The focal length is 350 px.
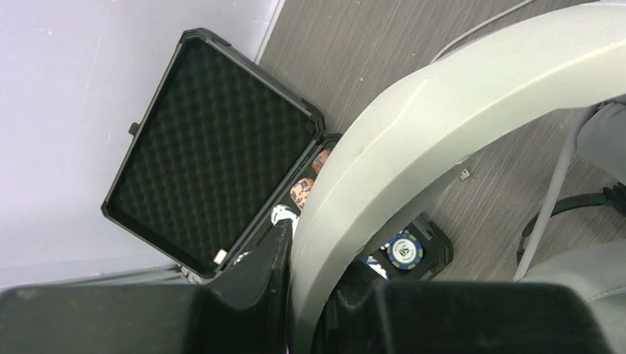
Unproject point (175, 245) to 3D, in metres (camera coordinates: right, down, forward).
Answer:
(-0.229, 0.113, 0.578)

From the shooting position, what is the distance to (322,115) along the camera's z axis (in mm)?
473

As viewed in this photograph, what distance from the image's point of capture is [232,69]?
453mm

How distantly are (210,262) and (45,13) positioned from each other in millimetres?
404

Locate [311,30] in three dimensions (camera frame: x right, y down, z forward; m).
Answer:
(-0.002, -0.228, 0.548)

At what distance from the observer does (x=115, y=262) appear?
0.665 meters

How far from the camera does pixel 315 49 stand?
541 mm

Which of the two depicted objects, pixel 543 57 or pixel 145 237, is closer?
pixel 543 57

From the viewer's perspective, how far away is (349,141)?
0.313 ft

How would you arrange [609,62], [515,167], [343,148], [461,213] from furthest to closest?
[461,213]
[515,167]
[343,148]
[609,62]

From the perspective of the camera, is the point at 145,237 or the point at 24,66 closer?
the point at 24,66

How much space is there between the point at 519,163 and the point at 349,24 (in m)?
0.296

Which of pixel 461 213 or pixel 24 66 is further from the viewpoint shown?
pixel 24 66

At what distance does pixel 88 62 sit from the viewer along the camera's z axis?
0.469m

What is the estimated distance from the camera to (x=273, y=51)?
0.594 metres

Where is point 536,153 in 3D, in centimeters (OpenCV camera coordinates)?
(22.7, -2.4, 35.7)

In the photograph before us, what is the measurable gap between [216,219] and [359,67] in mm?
315

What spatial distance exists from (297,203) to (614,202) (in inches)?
12.44

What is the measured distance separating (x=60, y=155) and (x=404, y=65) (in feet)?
1.639

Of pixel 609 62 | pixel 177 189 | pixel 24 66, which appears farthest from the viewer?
pixel 177 189

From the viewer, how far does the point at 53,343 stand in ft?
0.097

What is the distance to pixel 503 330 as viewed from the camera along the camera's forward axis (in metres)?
0.031

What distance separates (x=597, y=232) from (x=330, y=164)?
34.7 centimetres
